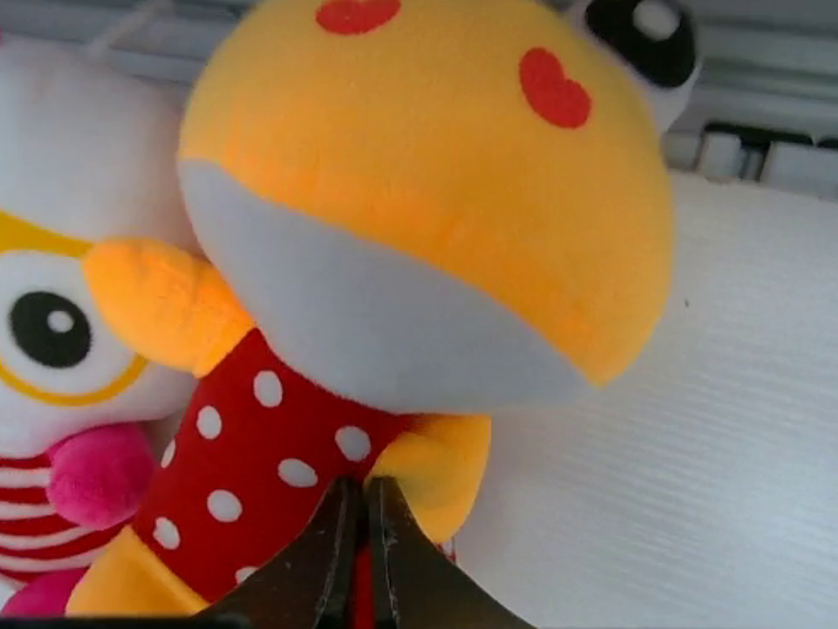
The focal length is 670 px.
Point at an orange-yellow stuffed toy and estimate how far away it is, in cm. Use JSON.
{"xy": [425, 184], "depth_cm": 10.7}
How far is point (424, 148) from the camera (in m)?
0.11
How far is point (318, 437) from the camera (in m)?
0.14
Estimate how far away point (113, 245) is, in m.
0.16
